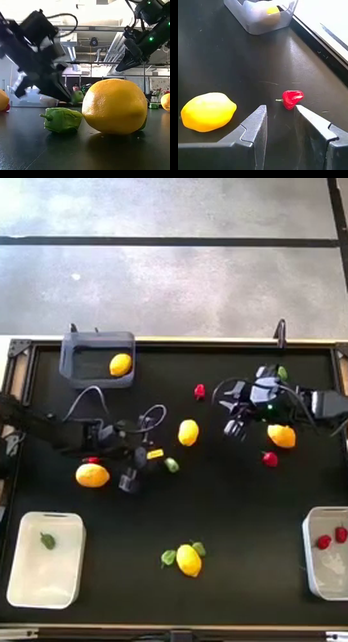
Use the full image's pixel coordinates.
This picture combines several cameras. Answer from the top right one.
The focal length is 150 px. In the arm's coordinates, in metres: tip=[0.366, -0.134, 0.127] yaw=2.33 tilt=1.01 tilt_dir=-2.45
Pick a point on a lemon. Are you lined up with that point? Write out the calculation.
Lemon: pixel (208, 111)
Where the gripper would land if lowered straight down: (266, 155)
Offset right in the image: about -0.079 m
Offset up in the image: about 0.039 m
Image right, in the arm's axes = (cos(yaw), sin(yaw)) = (cos(2.33), sin(2.33)) = (-0.688, 0.725)
Image up, in the arm's axes = (-sin(yaw), cos(yaw)) = (-0.725, -0.688)
Move = offset right * image right + offset up * image up = -0.079 * (-0.688, 0.725) + 0.039 * (-0.725, -0.688) = (0.026, -0.084) m
New position = tip + move = (0.366, -0.134) + (0.026, -0.084) = (0.392, -0.218) m
Length of the move = sqrt(0.026^2 + (-0.084)^2) = 0.088 m
Lined up (within 0.02 m)? 0.088 >= 0.02, so no
